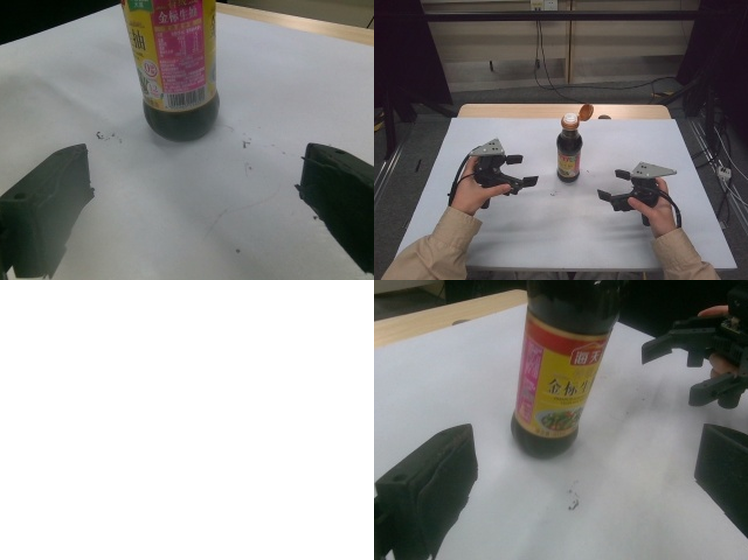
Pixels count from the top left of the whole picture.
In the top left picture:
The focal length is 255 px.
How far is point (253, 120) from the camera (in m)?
0.225
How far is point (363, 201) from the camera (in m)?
0.070
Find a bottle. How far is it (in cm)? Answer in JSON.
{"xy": [175, 64], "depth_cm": 16.6}
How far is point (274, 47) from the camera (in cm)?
32.2
